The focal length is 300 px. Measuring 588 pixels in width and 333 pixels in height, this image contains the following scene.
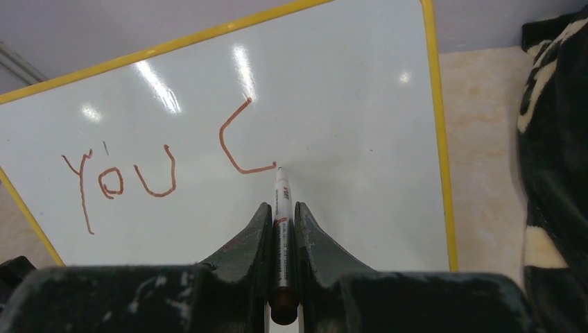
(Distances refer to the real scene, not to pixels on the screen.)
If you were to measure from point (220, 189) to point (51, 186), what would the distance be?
145 millimetres

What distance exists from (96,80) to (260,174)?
0.443 feet

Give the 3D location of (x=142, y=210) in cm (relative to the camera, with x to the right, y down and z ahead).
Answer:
(-12.7, 3.5, 24.9)

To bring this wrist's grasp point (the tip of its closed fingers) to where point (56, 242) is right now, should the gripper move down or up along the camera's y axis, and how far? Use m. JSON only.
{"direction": "down", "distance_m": 0.047}

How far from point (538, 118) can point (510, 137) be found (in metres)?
0.04

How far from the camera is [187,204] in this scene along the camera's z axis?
243mm

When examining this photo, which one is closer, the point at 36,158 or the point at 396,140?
the point at 396,140

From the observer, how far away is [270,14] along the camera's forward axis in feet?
0.61

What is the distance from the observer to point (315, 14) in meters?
0.18

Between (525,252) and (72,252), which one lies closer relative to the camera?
(72,252)

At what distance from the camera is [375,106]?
20.1 cm

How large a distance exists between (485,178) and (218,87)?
0.32 metres

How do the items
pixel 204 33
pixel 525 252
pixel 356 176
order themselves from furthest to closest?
1. pixel 525 252
2. pixel 356 176
3. pixel 204 33

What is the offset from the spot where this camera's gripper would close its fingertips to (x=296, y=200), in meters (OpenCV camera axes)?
(0.005, 0.004, 0.083)

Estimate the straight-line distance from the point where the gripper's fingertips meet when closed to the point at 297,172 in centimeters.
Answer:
7.7

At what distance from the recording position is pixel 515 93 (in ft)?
1.29

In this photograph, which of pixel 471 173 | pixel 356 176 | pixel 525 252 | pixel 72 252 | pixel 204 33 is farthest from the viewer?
pixel 471 173

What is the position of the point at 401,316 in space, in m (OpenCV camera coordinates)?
(0.011, 0.016, 0.032)

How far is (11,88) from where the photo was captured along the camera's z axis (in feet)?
2.08

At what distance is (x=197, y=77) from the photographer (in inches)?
8.09

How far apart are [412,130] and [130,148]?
208mm

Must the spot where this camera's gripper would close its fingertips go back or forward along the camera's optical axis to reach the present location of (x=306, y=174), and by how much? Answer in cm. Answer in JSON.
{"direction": "forward", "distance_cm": 7.5}

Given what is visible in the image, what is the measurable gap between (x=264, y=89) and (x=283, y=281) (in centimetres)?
14.5

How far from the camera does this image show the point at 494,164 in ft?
1.16

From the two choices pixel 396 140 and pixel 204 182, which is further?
pixel 204 182

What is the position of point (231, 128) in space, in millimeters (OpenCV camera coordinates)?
(-45, -29, 217)

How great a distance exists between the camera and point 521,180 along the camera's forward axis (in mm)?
336
